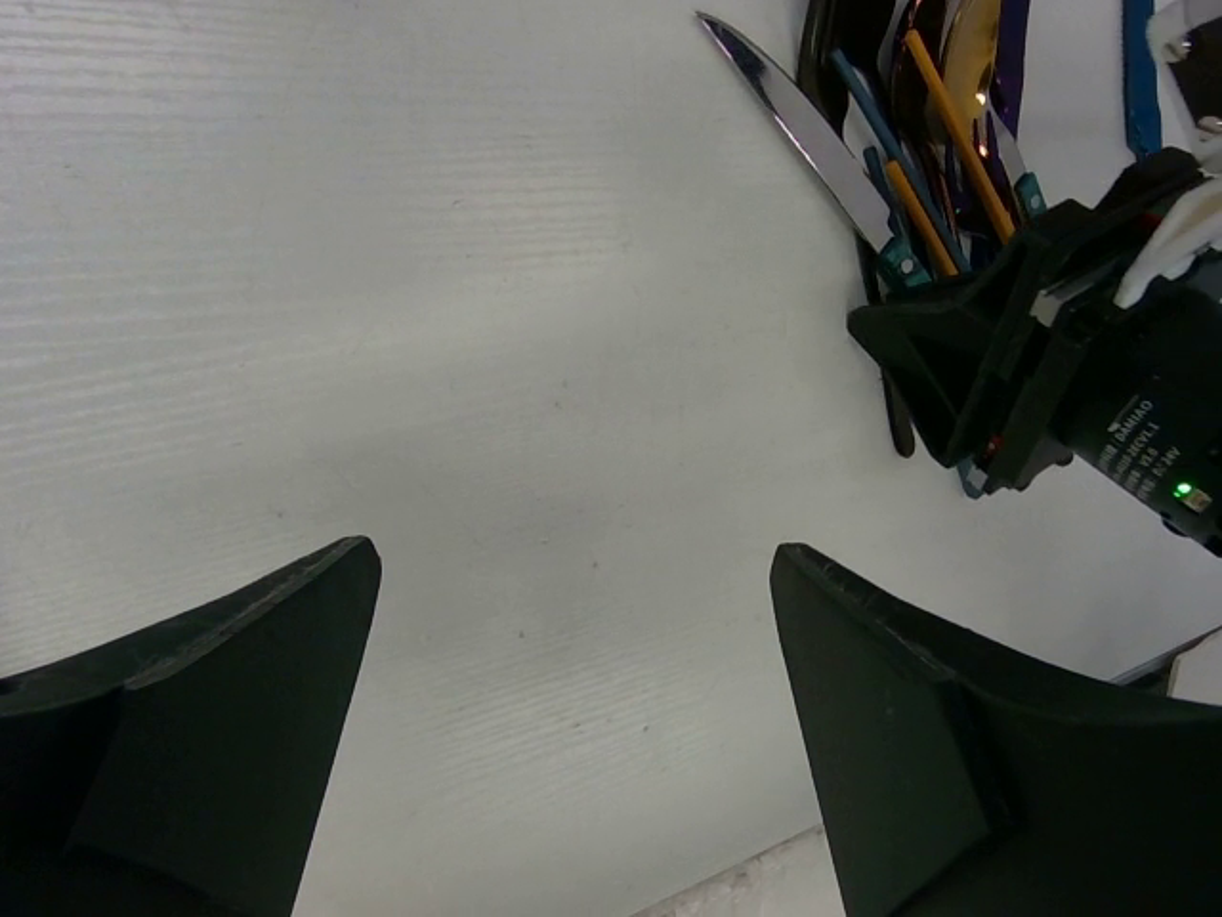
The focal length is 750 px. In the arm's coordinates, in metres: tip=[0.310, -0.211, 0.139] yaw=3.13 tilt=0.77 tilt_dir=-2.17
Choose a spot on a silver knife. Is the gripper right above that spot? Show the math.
Silver knife: pixel (791, 109)
Going straight down, the gripper lands at: (420, 437)
Error right in the image: about 0.142 m
Error up in the image: about 0.112 m
Image right, in the arm's axes = (cos(yaw), sin(yaw)) = (cos(3.13), sin(3.13)) = (-1.000, 0.012)
Image up, in the arm's axes = (-sin(yaw), cos(yaw)) = (-0.012, -1.000)
Move = error right * image right + error up * image up = 0.142 * (-1.000, 0.012) + 0.112 * (-0.012, -1.000) = (-0.143, -0.110) m
New position = tip + move = (0.310, -0.211) + (-0.143, -0.110) = (0.167, -0.321) m
Length of the move = sqrt((-0.143)^2 + (-0.110)^2) = 0.180 m
Lined up (within 0.02 m)? 0.180 >= 0.02, so no
